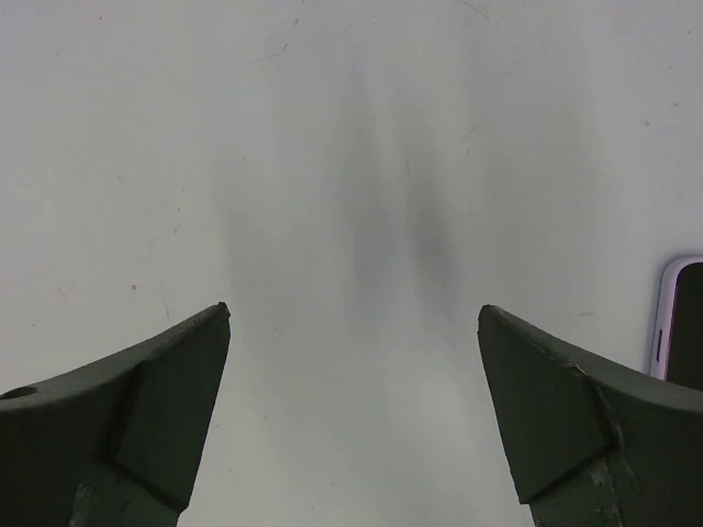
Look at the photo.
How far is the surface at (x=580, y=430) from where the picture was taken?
It's about 82 mm away.
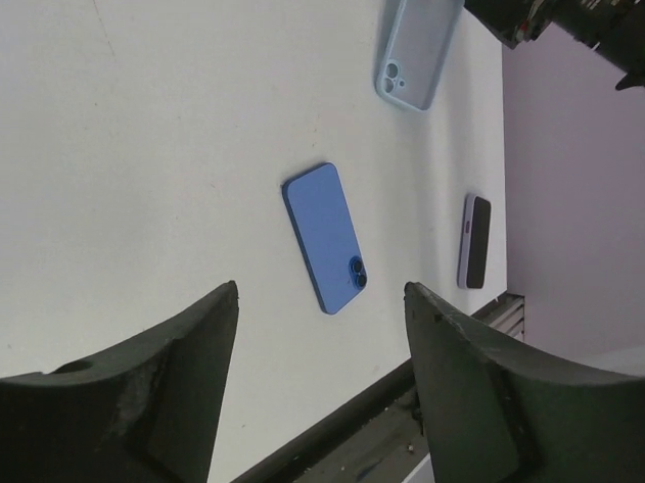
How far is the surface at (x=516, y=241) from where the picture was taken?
It's about 807 mm away.
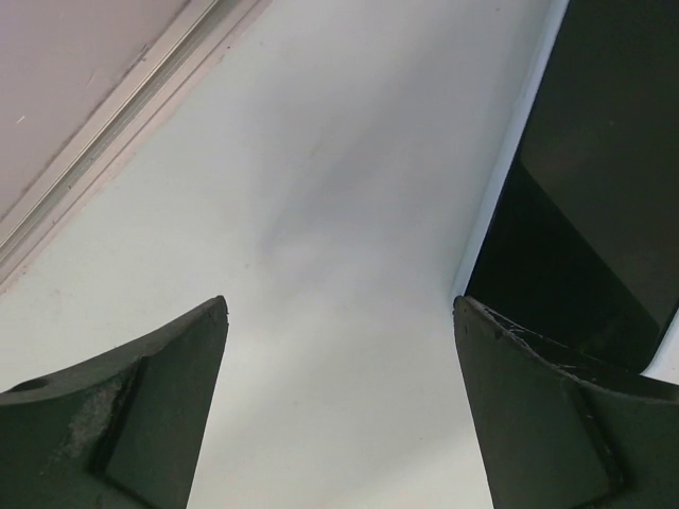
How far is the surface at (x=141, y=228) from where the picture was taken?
It's about 177 mm away.
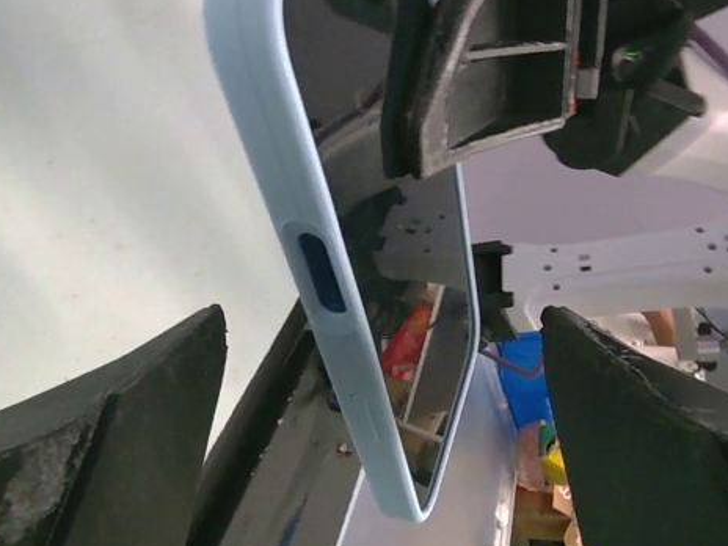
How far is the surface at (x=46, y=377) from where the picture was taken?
It's about 289 mm away.
